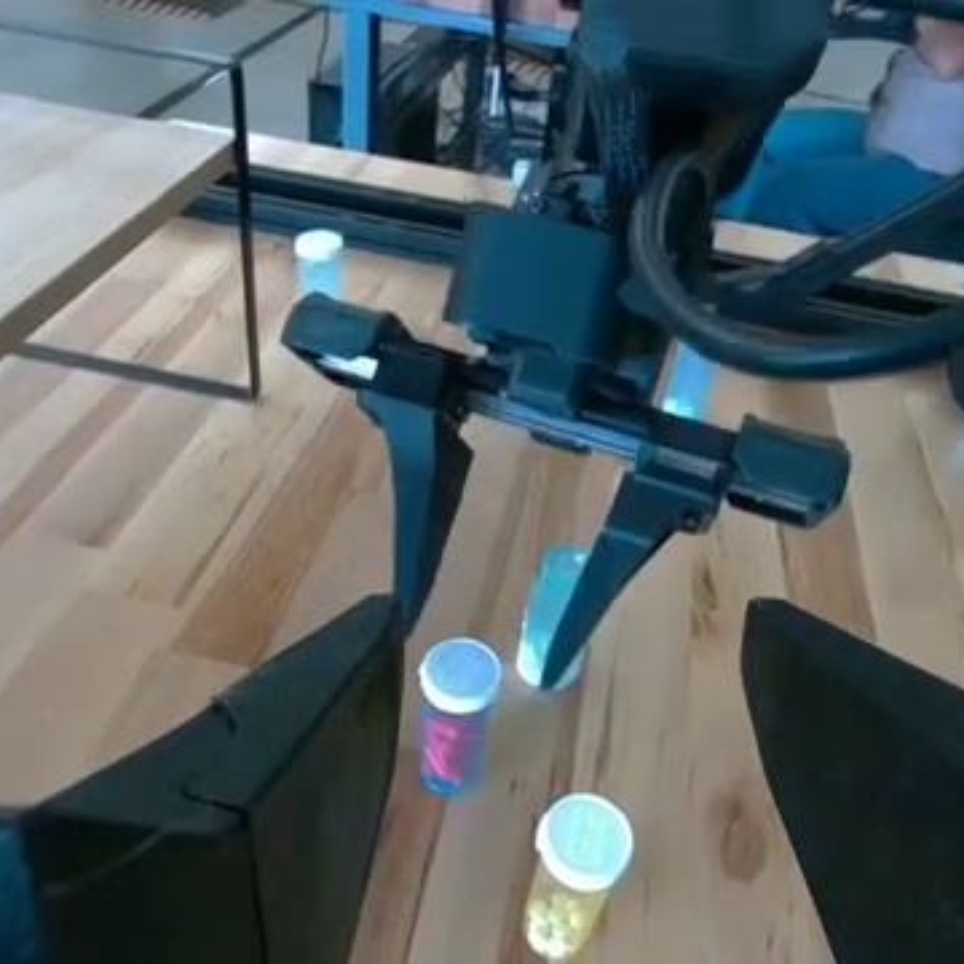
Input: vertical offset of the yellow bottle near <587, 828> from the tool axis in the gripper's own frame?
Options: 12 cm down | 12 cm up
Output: 12 cm down
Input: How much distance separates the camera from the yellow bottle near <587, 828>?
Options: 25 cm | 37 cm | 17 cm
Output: 25 cm
